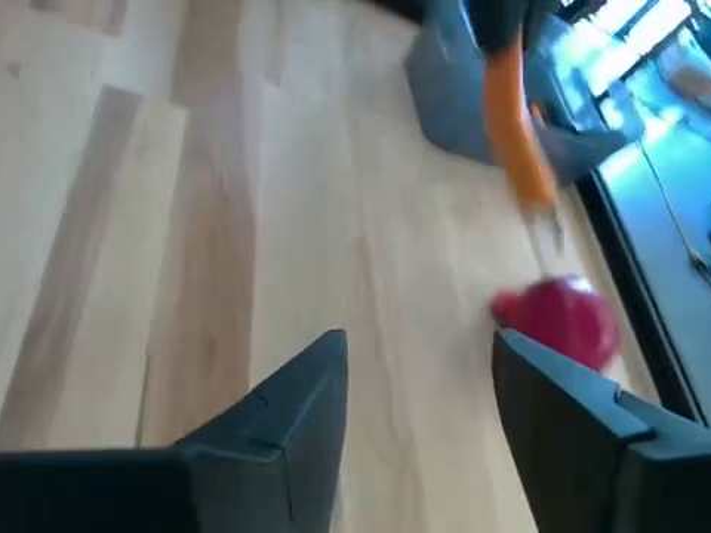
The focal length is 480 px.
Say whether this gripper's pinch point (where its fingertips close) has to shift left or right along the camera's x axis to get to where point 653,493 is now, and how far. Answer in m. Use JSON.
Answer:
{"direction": "right", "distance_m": 0.017}

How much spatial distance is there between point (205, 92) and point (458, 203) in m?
0.19

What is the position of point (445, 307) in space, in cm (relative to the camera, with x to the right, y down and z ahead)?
(5.7, 2.6, 30.1)

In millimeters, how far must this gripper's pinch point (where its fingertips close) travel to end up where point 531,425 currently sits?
30

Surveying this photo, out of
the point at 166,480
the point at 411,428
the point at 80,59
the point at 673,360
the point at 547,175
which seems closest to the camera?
the point at 166,480

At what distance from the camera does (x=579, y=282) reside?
0.949ft

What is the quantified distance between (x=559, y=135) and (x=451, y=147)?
0.09 metres

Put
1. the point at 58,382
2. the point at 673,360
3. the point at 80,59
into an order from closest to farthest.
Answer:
the point at 58,382
the point at 80,59
the point at 673,360

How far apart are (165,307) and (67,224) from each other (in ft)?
0.19

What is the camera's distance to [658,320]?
38.0 cm

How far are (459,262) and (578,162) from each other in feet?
0.61

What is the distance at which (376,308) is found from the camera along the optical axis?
0.904 ft

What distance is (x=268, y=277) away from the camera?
253mm

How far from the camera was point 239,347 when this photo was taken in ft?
0.75

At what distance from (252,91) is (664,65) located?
4603 mm

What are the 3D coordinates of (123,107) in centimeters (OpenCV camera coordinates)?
(-12.5, -8.6, 26.7)

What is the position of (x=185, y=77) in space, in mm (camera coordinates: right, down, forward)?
(-103, -116, 300)

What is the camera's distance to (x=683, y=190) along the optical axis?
3036mm

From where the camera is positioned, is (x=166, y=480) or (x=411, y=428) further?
(x=411, y=428)

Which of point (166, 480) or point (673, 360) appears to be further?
point (673, 360)

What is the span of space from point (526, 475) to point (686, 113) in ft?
15.70

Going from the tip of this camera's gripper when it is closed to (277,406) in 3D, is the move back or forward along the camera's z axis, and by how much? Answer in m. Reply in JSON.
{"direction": "back", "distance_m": 0.039}

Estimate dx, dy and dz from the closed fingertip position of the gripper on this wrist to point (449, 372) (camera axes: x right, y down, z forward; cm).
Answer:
(3.8, 4.2, 16.8)

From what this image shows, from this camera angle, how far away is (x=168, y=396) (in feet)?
0.67

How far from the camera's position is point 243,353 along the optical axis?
0.23 metres

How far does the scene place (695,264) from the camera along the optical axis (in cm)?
256.2
